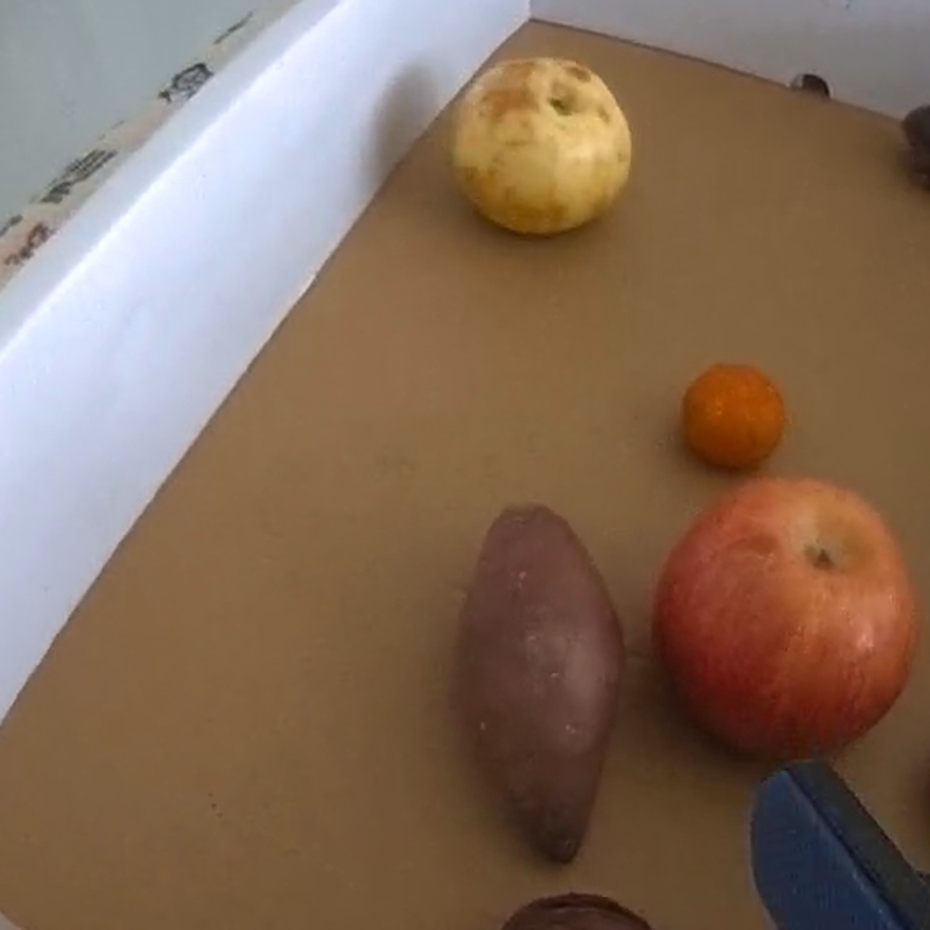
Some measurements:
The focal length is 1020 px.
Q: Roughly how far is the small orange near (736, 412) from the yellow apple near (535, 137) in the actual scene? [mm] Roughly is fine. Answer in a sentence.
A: The vector from the small orange near (736, 412) to the yellow apple near (535, 137) has a length of 119 millimeters.
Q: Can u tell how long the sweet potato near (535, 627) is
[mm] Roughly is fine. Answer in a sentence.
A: In the real world, the longest dimension of the sweet potato near (535, 627) is about 72 millimeters.
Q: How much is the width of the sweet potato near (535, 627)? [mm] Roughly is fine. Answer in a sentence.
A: The true width of the sweet potato near (535, 627) is 38 millimeters.
